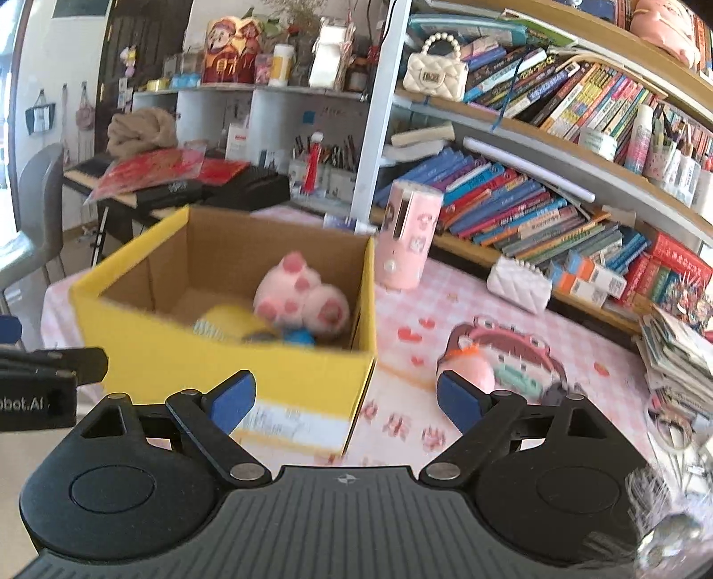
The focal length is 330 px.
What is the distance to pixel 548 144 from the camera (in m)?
0.554

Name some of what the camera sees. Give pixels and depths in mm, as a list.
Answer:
- pink plush (303, 298): 350 mm

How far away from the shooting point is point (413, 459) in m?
0.266

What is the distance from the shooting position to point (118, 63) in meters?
1.367

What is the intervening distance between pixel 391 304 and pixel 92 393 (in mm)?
403

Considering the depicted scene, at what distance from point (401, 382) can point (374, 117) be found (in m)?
0.528

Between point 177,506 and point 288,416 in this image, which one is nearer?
point 177,506

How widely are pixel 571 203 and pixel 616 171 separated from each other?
0.455 feet

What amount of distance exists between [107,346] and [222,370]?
0.346 ft

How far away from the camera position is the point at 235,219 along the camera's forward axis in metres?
0.375

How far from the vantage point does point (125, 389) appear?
23.9 centimetres

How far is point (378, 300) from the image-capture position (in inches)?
19.28

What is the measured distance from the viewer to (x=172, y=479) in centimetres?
4.8

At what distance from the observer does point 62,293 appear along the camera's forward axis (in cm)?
34.8

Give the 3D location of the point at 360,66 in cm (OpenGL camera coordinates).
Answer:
(3.6, 55.2, -66.3)

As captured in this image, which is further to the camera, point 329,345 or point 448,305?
point 448,305

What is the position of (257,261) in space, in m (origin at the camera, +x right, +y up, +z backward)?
(-0.108, 0.043, -0.399)

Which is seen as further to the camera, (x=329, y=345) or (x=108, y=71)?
(x=108, y=71)
